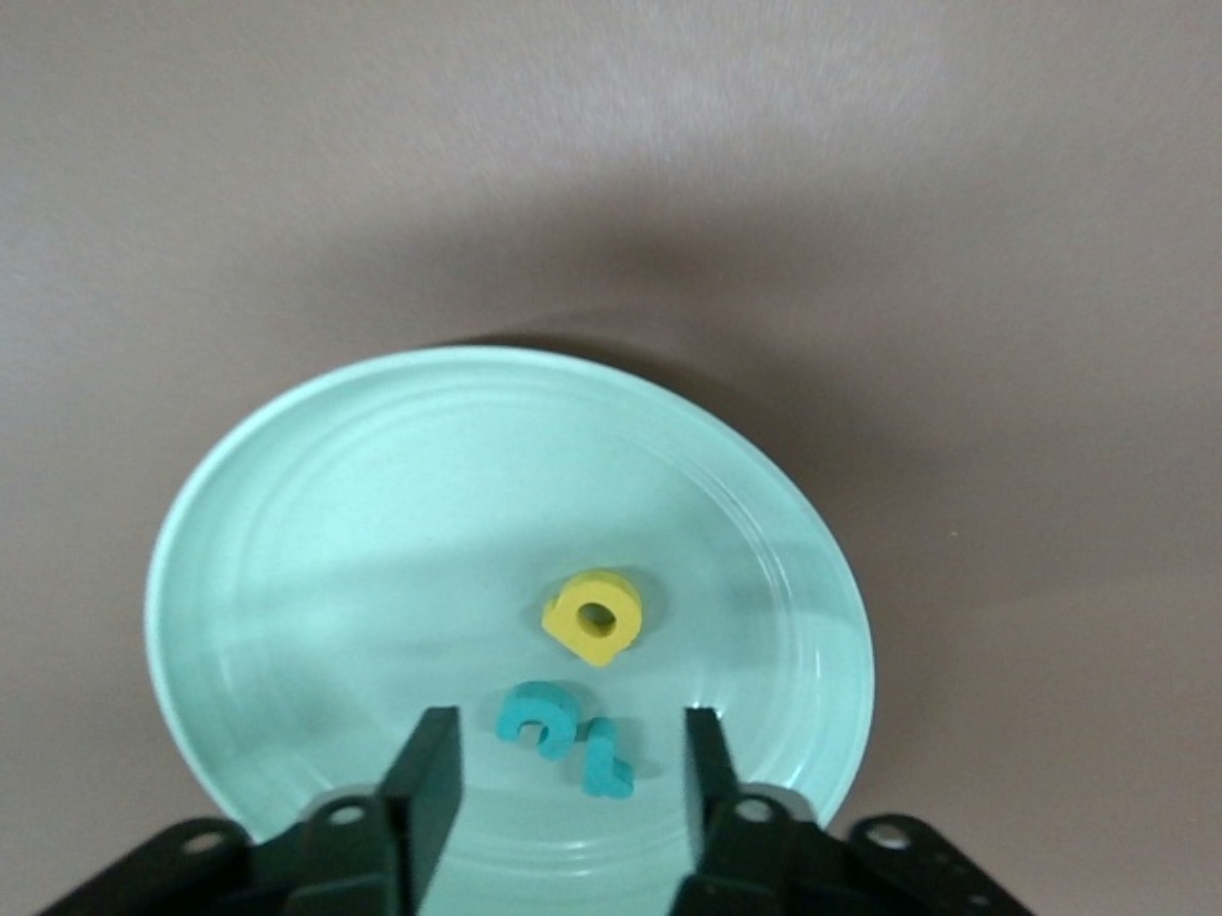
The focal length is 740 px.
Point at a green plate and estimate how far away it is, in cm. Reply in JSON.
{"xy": [287, 516], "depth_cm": 20.1}
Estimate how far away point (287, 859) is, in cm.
11.0
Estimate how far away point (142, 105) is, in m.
0.174
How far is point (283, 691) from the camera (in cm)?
22.1
